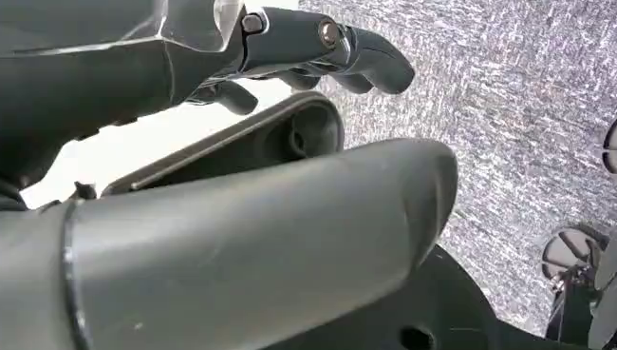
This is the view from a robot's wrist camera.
Of the pair the spot at pixel 505,214 and the spot at pixel 415,130, the one farther out is the spot at pixel 415,130.
From the viewpoint of this photo, the spot at pixel 577,278 is 478 millimeters away.
The range from the camera to the spot at pixel 489,262 is 661 millimeters.
Straight-line distance, the spot at pixel 489,340 to the spot at pixel 505,214: 572 millimeters.
